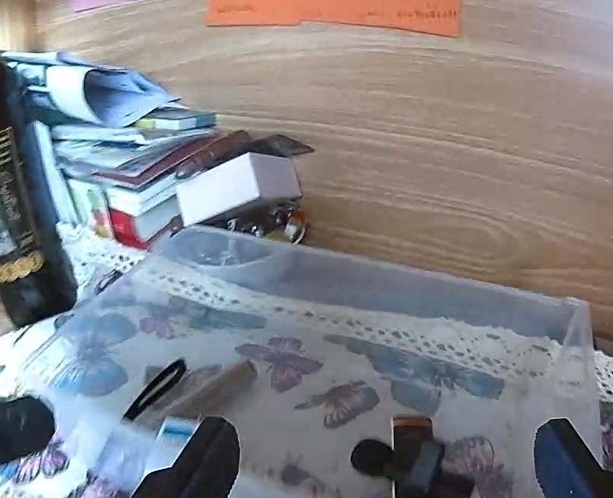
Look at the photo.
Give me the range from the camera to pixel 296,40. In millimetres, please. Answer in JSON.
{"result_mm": 344}

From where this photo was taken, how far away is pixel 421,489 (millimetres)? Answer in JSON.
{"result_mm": 193}

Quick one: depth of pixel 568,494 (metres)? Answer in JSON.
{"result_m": 0.075}

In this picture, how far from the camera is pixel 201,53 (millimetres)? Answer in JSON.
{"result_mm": 384}

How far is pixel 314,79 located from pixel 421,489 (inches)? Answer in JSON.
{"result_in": 11.6}

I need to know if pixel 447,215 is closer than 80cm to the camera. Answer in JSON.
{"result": true}

